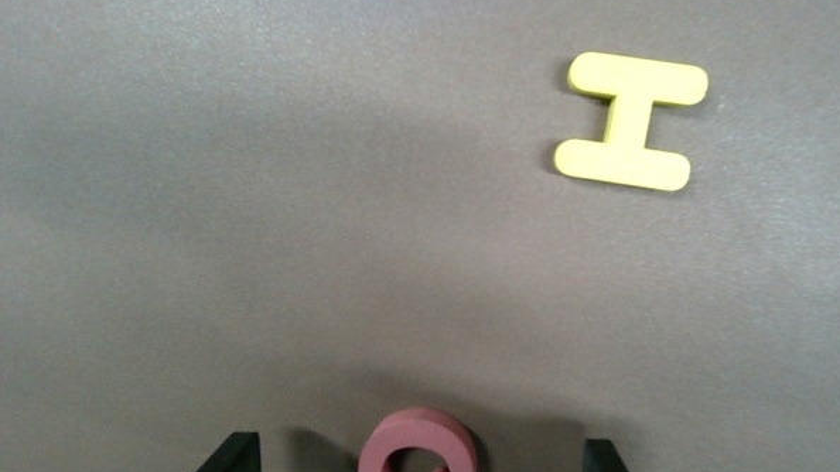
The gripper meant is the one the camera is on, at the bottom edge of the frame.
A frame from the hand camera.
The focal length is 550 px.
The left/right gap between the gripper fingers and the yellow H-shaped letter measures 53 mm to the right.
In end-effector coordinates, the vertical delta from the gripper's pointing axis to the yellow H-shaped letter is 106 mm up.
